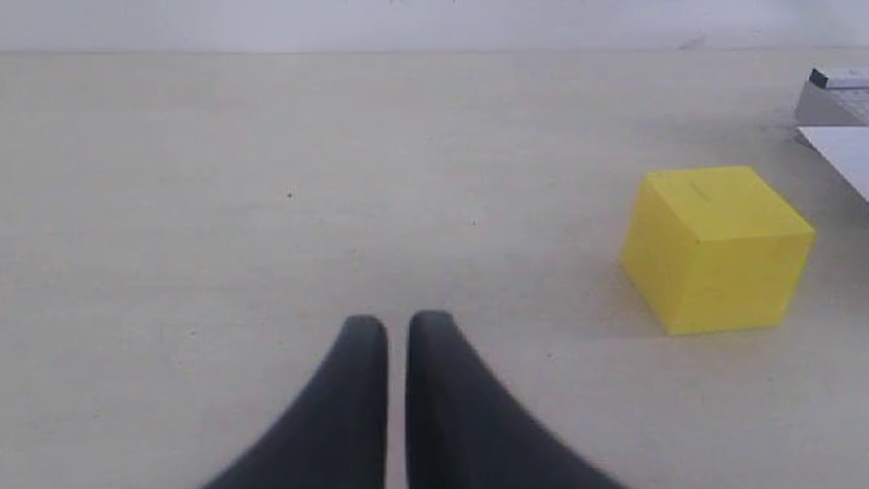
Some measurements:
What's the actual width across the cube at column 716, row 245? 9.2 cm
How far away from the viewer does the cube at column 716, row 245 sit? I'd say 36.4 cm.
